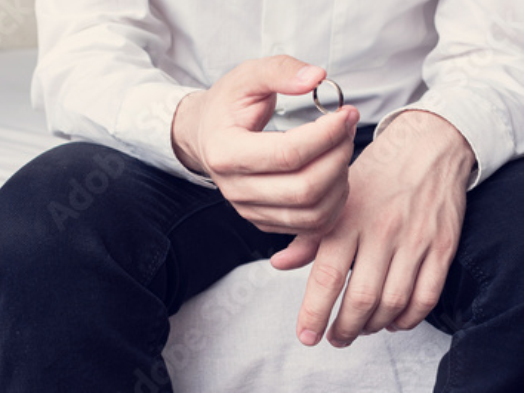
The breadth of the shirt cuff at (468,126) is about 8.2 centimetres.
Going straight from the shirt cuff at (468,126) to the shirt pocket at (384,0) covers 20.7 centimetres.
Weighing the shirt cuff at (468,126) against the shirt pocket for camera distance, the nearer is the shirt cuff.
